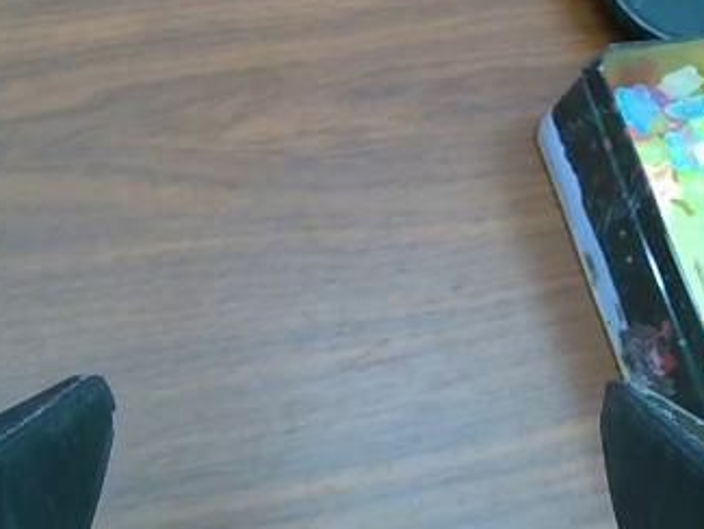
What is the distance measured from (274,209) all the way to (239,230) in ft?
0.052

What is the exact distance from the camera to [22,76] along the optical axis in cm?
31.3

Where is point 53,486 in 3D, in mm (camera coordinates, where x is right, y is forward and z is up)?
(-43, 125, -32)

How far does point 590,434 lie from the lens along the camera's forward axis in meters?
0.315

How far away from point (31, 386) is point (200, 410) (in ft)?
0.179

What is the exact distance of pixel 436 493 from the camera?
0.971 ft

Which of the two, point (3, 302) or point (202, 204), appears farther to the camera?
point (202, 204)

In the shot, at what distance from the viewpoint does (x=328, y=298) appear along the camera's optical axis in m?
0.311

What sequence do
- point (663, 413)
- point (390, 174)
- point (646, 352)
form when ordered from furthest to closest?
point (390, 174), point (646, 352), point (663, 413)

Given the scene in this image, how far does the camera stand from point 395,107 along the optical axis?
1.123ft

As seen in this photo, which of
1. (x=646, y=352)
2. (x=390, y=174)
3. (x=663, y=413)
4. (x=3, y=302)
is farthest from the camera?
(x=390, y=174)

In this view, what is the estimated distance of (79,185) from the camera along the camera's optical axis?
30.4 cm

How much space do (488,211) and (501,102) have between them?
0.051m

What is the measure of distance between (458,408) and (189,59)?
168mm

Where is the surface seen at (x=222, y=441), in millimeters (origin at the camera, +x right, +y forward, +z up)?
(-43, 287, -59)

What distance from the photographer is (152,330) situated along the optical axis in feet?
0.963

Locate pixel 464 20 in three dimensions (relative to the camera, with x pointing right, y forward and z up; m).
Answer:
(0.049, 0.364, 0.106)

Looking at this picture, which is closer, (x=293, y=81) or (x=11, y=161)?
(x=11, y=161)

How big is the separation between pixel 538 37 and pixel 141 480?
0.245 meters

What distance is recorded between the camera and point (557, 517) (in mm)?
302

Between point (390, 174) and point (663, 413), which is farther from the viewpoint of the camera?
point (390, 174)

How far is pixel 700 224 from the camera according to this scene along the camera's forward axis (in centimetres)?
34.6

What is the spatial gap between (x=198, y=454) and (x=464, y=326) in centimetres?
10.7
